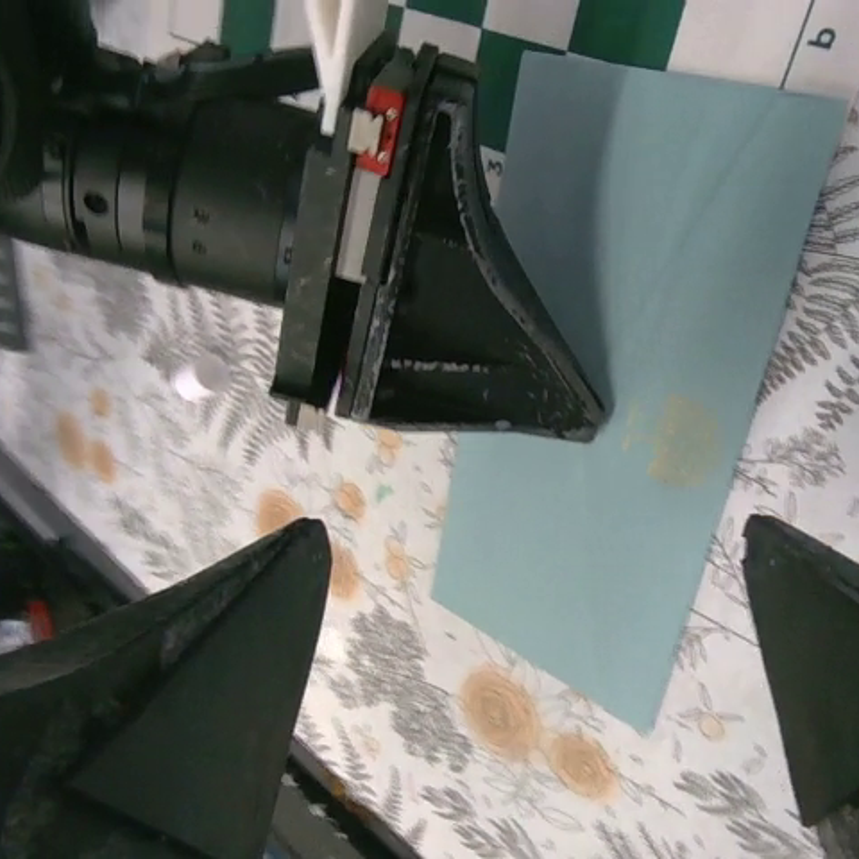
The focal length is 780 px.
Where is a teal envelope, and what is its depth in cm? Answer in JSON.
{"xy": [666, 165], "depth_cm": 23.9}
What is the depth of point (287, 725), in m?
0.126
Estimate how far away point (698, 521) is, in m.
0.258
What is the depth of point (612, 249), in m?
0.256
